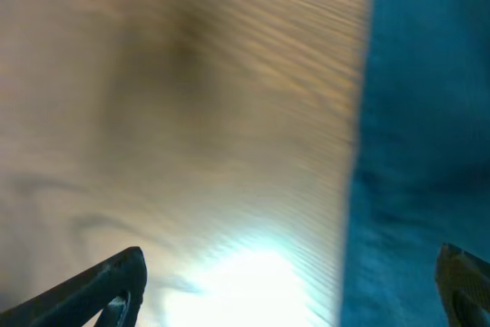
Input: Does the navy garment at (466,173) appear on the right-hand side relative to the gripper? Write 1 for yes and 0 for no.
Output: 1
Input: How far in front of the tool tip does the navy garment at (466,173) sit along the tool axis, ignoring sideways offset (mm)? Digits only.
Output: 132
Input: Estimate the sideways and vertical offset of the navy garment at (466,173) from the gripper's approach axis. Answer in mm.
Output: right: 138, down: 31
